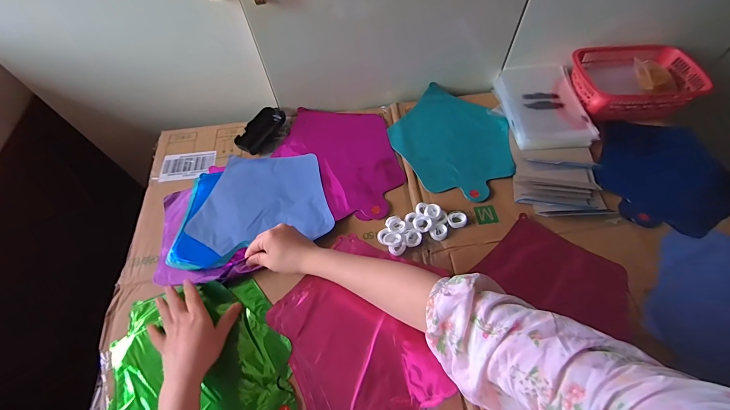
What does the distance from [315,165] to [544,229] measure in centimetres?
40.8

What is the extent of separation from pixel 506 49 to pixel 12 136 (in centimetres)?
110.6

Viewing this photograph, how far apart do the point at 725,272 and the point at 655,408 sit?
0.487 m

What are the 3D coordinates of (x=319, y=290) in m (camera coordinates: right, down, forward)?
(-0.069, 0.129, 0.505)

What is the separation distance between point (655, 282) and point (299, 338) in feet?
1.798

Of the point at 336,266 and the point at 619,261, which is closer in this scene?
the point at 336,266

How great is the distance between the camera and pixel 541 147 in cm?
63.5

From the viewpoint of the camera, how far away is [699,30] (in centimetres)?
77.3

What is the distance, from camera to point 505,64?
2.291ft

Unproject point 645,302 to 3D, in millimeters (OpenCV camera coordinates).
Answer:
(424, 147, 503)

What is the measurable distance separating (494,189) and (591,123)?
0.238m

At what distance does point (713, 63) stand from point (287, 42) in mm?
1027

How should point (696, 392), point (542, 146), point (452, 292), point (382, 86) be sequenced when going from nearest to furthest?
point (696, 392) → point (452, 292) → point (542, 146) → point (382, 86)

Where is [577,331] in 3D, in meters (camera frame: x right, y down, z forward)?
(0.187, 0.111, 0.294)

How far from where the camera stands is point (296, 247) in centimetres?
46.5

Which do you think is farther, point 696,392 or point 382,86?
point 382,86

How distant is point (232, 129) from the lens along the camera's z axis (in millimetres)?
688

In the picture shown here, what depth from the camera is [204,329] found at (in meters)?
0.436

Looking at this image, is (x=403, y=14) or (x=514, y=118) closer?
(x=514, y=118)

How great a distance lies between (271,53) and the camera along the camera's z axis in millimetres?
638

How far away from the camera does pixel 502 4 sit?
0.620 meters

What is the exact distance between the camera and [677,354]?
1.537ft

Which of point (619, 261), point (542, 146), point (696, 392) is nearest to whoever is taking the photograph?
point (696, 392)
